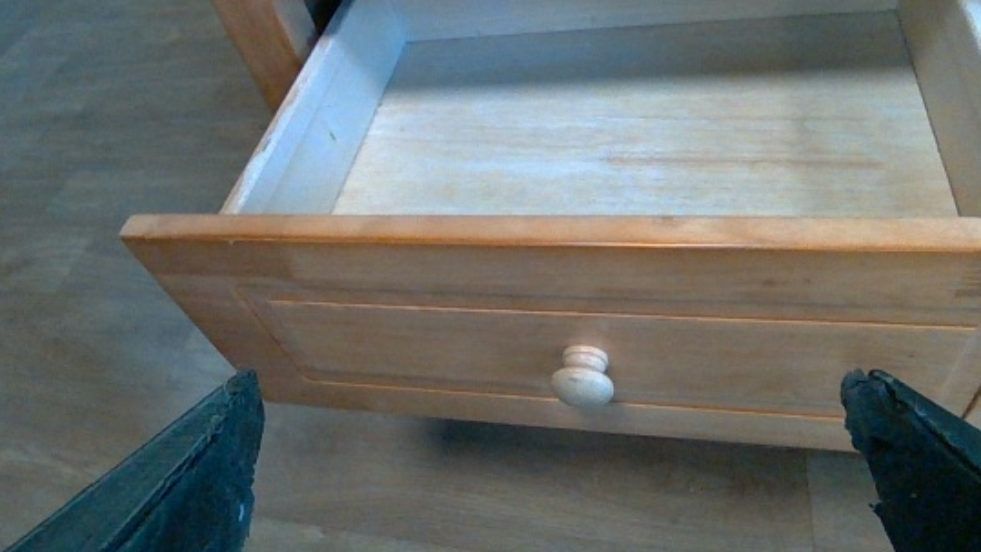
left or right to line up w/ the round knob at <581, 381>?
That's right.
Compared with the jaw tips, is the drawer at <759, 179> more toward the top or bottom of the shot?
The drawer at <759, 179> is nearer the top of the shot than the jaw tips.
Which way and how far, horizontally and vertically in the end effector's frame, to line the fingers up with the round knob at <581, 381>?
It's 0.03 m right and 0.12 m down in the gripper's frame.
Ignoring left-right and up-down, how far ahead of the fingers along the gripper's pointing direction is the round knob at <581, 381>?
The round knob at <581, 381>: 0.14 m.
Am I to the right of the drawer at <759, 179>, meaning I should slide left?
no
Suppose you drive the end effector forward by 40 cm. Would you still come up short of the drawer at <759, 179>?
no
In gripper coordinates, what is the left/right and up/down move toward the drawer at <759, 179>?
The alignment correction needed for the drawer at <759, 179> in the gripper's frame is 0.14 m right and 0.10 m down.
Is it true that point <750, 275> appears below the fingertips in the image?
No.
